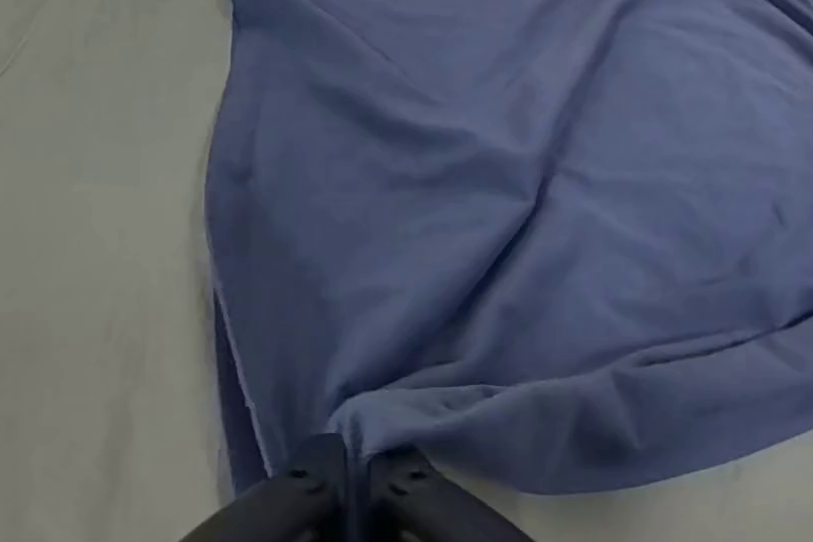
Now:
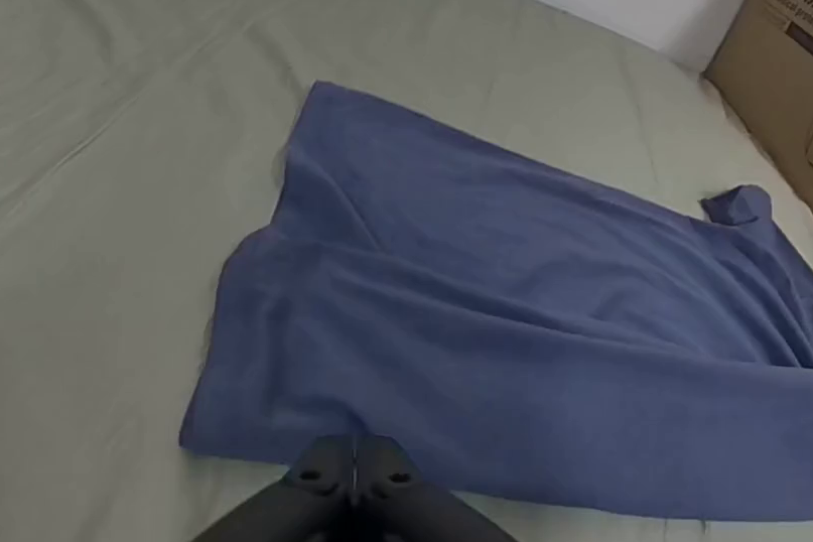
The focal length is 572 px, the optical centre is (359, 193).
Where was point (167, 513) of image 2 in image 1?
[198, 400]
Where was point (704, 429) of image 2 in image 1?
[772, 139]
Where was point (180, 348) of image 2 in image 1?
[164, 208]
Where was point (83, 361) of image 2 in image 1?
[61, 262]
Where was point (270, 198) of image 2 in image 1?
[223, 28]
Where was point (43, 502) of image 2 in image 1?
[59, 434]
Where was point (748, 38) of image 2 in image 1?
out of view
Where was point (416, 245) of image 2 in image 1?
[394, 26]
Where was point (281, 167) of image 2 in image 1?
out of view
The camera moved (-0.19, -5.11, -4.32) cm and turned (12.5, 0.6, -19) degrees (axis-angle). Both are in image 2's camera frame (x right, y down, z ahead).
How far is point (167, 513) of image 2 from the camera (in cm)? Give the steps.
In image 1: (198, 400)
Lens distortion: too large to triangulate
Estimated depth ≈ 21.6 cm
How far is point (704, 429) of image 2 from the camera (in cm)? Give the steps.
In image 1: (772, 139)
Lens distortion: too large to triangulate
Estimated depth ≈ 32.9 cm
